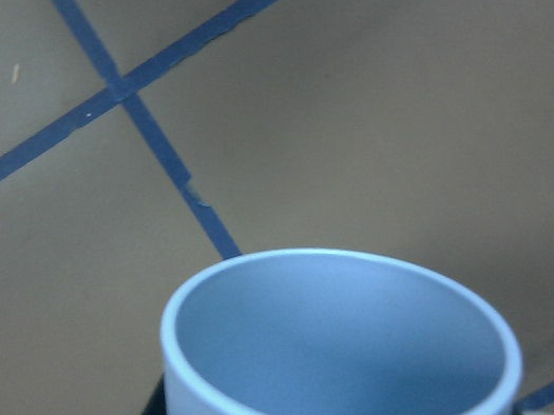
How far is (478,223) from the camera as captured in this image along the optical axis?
0.24 metres

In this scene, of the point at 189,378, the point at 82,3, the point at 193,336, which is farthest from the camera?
the point at 82,3

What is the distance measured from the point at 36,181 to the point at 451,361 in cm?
21.1

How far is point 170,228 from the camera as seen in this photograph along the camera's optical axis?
9.78 inches

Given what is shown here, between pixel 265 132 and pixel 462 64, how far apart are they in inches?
3.90

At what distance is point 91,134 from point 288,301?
14.8 cm

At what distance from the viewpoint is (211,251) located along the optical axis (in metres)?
0.25

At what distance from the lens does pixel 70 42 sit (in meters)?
0.24

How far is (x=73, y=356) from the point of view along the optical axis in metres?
0.26

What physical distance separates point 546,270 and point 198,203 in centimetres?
17.6

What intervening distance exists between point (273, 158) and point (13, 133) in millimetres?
131

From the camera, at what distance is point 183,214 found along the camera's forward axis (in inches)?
9.73

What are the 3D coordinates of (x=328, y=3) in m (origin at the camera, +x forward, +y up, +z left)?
(0.230, 0.096, -0.024)

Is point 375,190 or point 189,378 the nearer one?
point 189,378

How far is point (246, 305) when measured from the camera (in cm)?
14.9

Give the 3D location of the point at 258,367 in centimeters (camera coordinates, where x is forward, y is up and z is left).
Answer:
(14.8, -4.8, 0.6)

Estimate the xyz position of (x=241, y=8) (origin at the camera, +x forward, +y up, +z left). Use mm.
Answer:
(232, 95, 17)

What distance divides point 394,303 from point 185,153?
0.14m

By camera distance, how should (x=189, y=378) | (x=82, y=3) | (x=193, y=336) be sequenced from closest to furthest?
(x=189, y=378)
(x=193, y=336)
(x=82, y=3)

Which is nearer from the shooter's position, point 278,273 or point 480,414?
point 480,414

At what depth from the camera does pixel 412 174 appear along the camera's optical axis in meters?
0.24

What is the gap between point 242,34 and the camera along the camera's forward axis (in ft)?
0.77

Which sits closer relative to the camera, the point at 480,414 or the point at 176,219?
the point at 480,414
